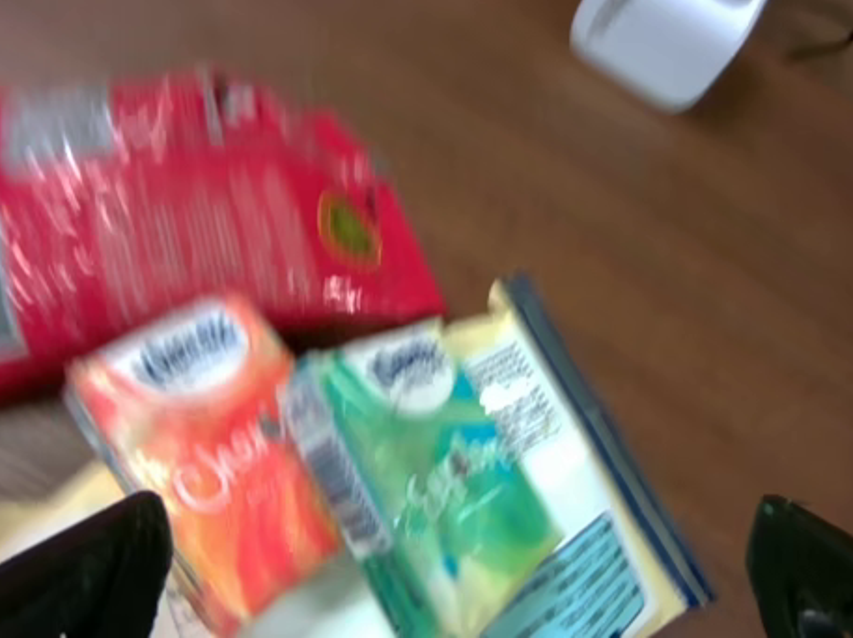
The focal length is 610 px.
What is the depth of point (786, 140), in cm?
40.0
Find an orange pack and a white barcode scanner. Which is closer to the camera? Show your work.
Orange pack: pixel (172, 403), depth ≈ 14.9 cm
White barcode scanner: pixel (665, 19), depth ≈ 33.2 cm
Compare the depths: 14.9 < 33.2
Answer: orange pack
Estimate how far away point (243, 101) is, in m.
0.214
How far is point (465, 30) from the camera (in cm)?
34.1
